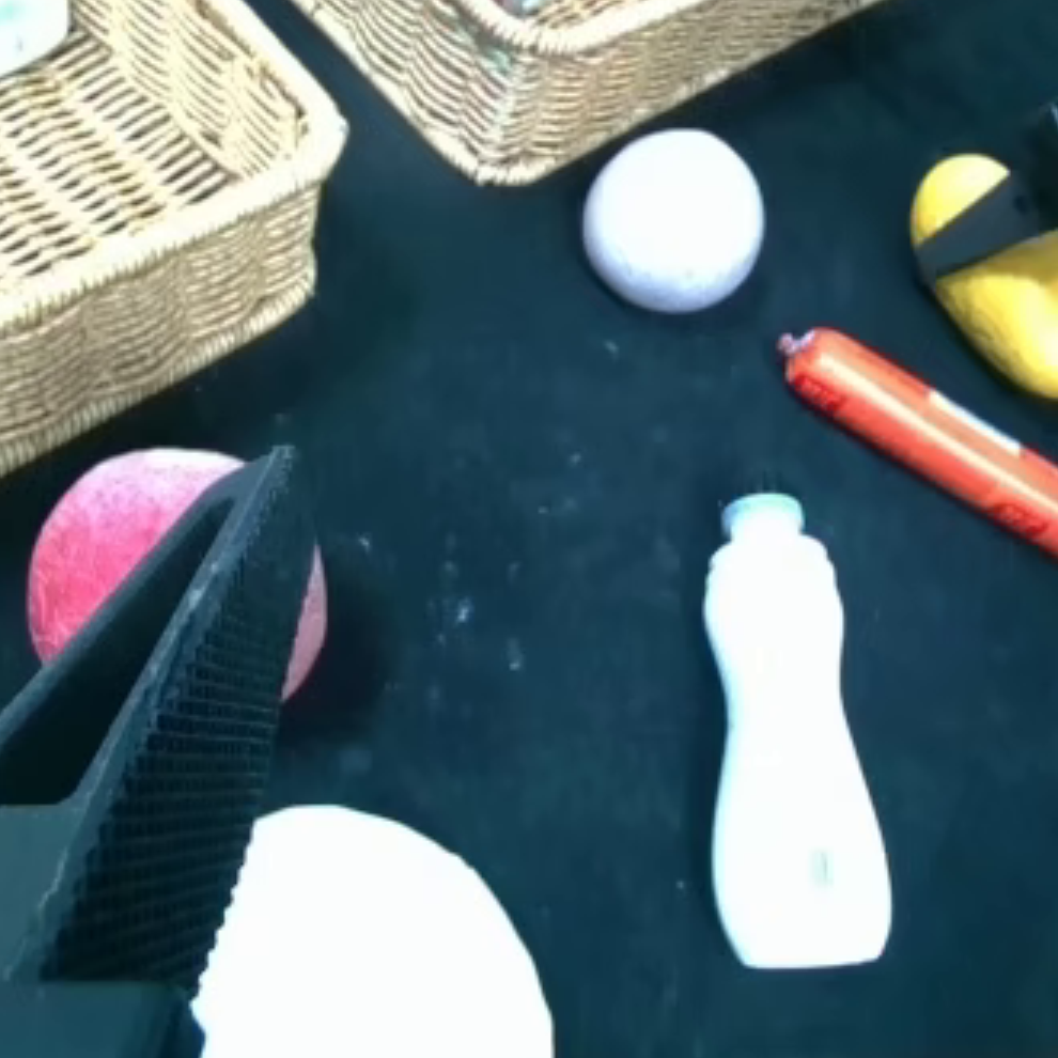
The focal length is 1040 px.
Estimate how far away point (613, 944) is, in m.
0.275
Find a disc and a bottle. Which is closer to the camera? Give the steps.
Disc: pixel (373, 957), depth ≈ 22.9 cm
Bottle: pixel (790, 745), depth ≈ 28.7 cm
Compare the depths: 22.9 < 28.7
Answer: disc
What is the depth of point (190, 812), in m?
0.090
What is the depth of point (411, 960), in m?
0.230
